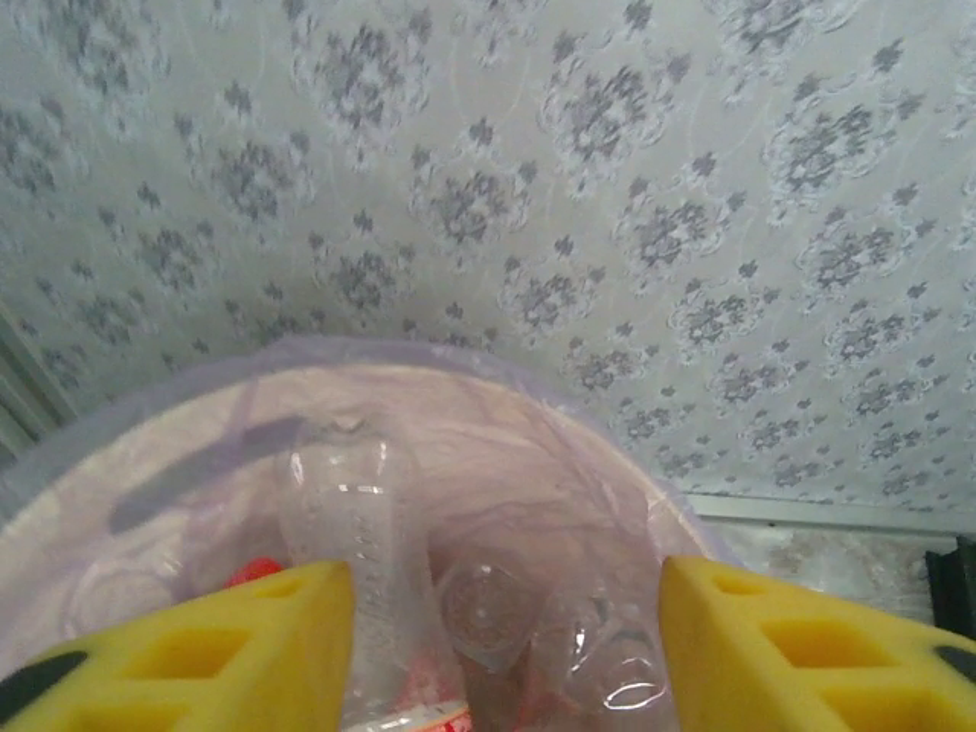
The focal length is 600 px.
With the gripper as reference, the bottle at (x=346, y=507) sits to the left.
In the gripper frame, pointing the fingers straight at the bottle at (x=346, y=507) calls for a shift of 66 mm left and 93 mm down.
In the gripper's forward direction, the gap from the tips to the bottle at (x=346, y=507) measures 135 mm.
